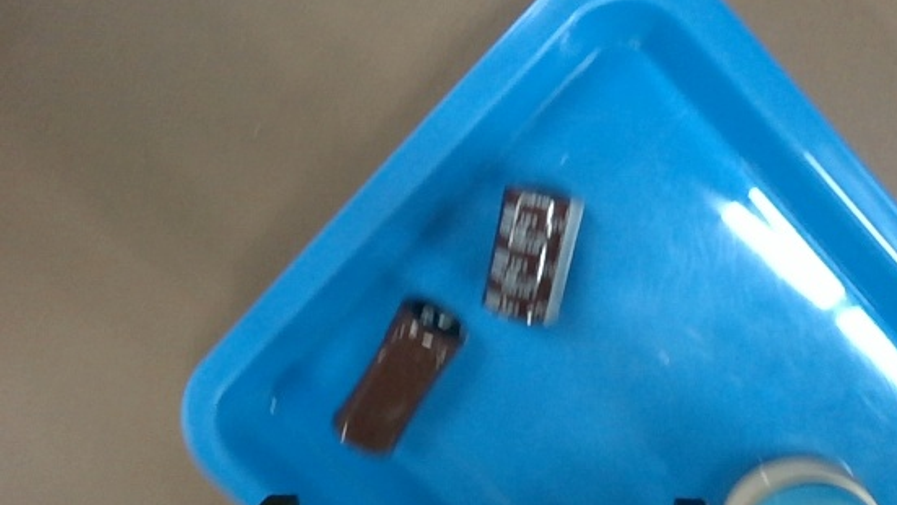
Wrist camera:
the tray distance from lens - 249 mm
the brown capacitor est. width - 23 mm
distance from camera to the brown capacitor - 239 mm
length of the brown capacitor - 63 mm
